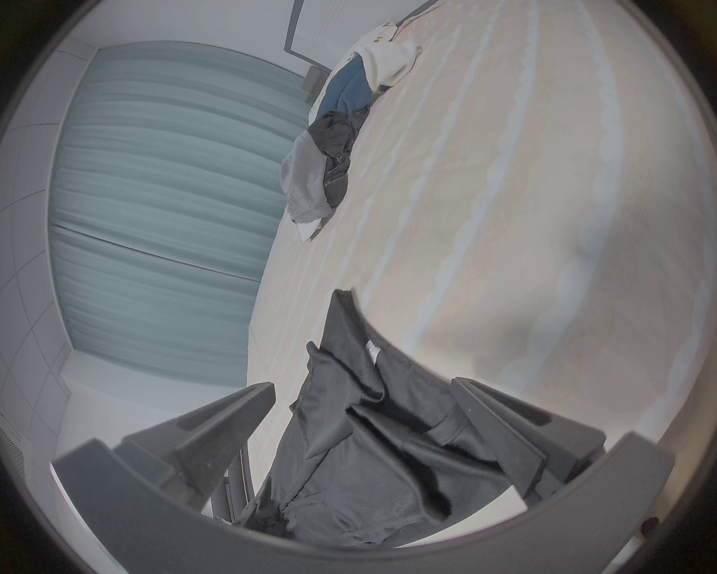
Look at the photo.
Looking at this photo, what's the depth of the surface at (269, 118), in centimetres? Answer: It's 104.4cm away.
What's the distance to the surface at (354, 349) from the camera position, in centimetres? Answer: About 18.9cm.
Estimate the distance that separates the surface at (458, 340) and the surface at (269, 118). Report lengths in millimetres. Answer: About 1716mm.
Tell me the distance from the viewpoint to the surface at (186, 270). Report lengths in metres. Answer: I'd estimate 1.299m.
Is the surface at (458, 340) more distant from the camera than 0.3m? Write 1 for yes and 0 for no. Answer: 0
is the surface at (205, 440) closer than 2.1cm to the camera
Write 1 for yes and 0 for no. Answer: 0
